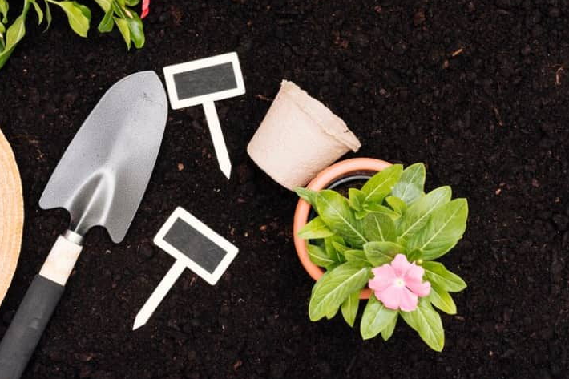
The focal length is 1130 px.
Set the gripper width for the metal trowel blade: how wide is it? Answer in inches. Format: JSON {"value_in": 3.2}
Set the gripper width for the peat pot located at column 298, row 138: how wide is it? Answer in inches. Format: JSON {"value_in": 3.2}
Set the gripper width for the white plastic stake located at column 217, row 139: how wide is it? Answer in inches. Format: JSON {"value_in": 0.4}
